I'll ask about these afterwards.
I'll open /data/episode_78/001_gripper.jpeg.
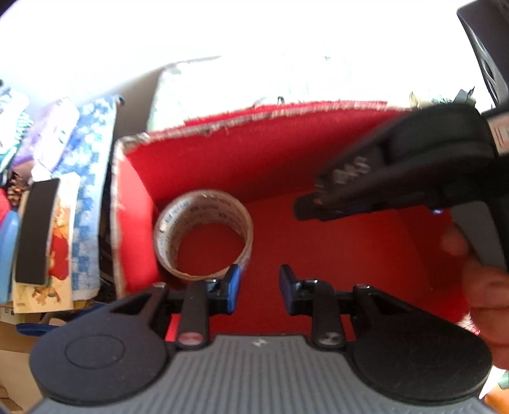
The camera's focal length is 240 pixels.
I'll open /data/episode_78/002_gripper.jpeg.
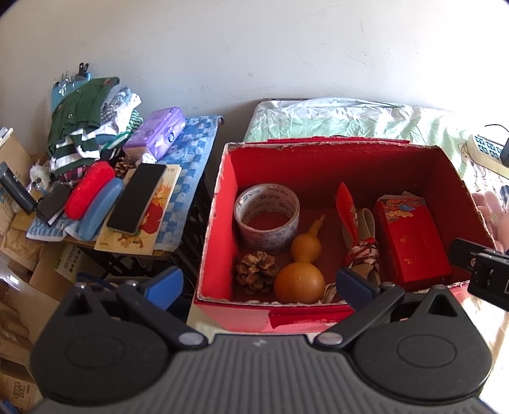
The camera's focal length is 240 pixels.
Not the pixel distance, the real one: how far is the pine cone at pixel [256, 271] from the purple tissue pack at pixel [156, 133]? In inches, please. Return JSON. {"estimate_in": 16.0}
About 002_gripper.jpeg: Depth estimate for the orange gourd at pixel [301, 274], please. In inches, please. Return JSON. {"estimate_in": 9.7}
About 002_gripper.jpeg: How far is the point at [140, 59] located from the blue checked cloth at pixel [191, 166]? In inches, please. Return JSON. {"estimate_in": 17.0}
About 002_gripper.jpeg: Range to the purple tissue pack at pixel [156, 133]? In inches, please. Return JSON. {"estimate_in": 19.2}
